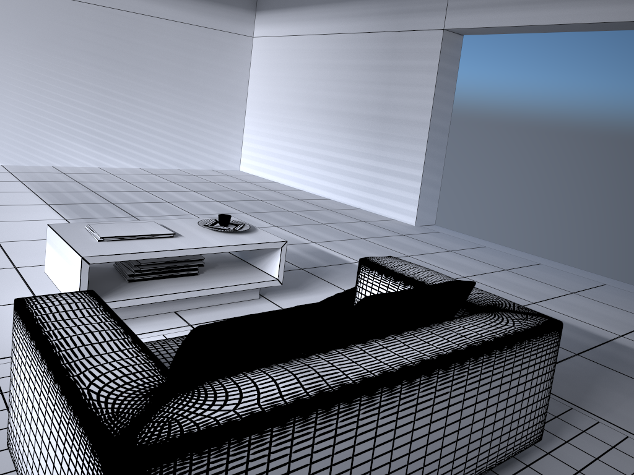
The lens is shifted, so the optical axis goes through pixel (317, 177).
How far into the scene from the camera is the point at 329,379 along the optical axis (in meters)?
1.35

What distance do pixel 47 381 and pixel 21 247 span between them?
2.88 meters

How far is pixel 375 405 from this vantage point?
138 centimetres

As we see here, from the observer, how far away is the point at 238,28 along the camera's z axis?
876 centimetres

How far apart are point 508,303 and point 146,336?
1.71 m

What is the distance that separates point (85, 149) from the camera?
7.61m

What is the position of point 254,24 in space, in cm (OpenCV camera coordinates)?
(-102, -250, 893)

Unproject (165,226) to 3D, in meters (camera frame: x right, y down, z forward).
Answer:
(-0.92, 0.30, 3.31)

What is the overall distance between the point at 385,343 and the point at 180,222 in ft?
7.05

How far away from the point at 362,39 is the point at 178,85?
301 centimetres

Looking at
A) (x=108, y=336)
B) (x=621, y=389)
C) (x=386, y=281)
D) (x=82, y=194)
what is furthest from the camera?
(x=82, y=194)

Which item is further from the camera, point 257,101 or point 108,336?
point 257,101

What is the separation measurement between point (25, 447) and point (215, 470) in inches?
28.2

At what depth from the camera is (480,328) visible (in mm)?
1810

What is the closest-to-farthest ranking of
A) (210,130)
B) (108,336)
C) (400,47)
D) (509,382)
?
(108,336), (509,382), (400,47), (210,130)

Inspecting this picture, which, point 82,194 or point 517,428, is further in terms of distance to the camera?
point 82,194

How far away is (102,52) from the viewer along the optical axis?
7.52 meters

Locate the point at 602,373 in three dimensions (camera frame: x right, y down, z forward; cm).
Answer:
(151, 105, 289)

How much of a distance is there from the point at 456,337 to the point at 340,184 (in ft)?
18.2

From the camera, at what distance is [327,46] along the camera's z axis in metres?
7.51

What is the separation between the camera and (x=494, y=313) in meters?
1.99

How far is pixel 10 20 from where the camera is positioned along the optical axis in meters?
6.78

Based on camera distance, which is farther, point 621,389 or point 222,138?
point 222,138
